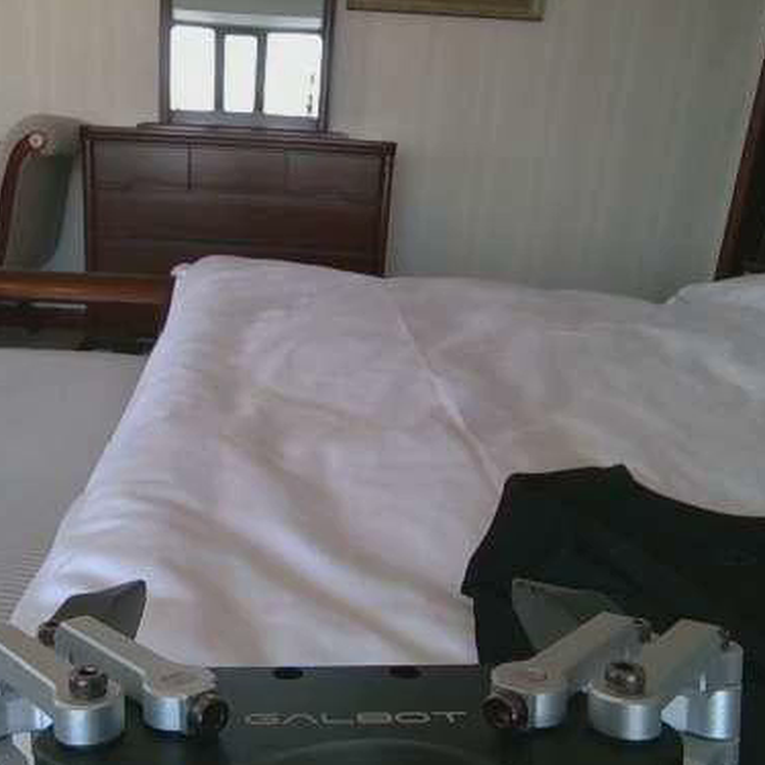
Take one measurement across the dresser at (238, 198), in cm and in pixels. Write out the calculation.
Real size ≈ 110.6 cm
Endpoints: (84, 198), (388, 198)
Size in pixels = 388 - 84 = 304 px
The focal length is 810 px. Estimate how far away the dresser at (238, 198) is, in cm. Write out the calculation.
Depth = focal length * real size / size in pixels = 810 * 110.6 / 304 = 294.7 cm
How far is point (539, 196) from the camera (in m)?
3.42
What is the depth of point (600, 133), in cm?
334.5
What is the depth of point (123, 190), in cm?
290.7
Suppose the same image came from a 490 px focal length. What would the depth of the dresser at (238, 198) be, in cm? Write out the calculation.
Depth = focal length * real size / size in pixels = 490 * 110.6 / 304 = 178.3 cm
